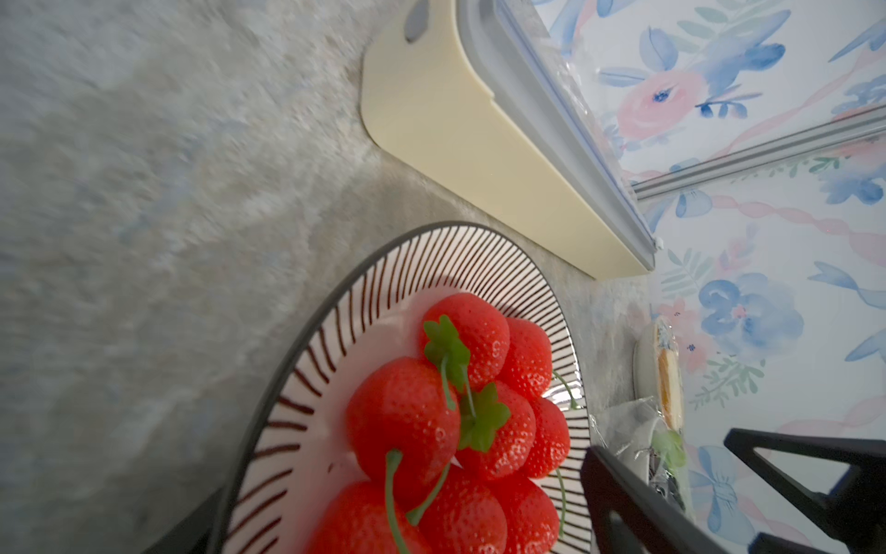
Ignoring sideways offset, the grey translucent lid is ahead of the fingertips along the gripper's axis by 3.3 in.
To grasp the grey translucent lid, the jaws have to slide right.
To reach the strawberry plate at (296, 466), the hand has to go left.
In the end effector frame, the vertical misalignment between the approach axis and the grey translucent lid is 4.2 in up.
